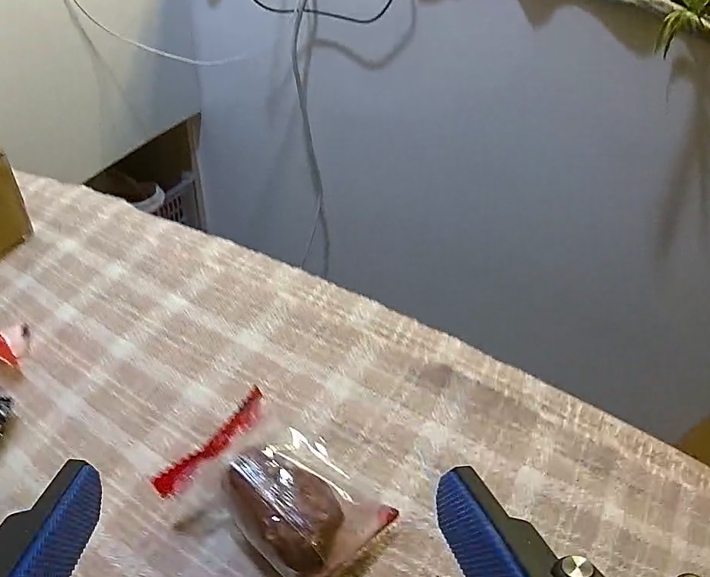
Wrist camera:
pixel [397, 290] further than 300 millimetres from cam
Yep
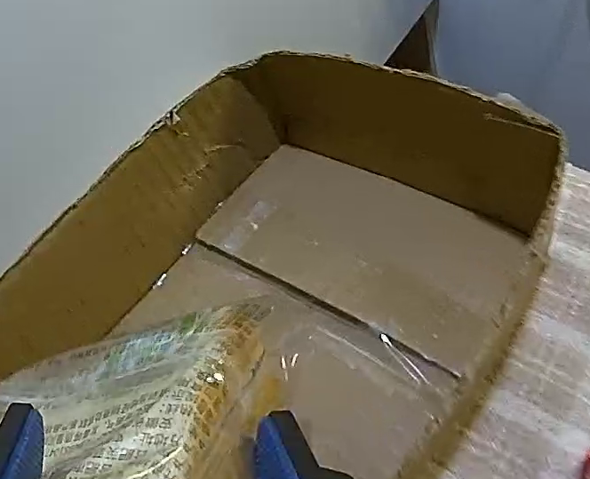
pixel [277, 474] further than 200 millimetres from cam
Nope
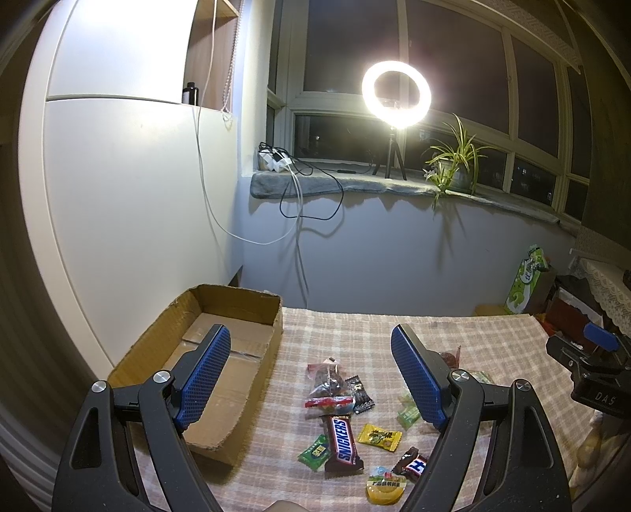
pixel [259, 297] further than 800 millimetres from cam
Nope
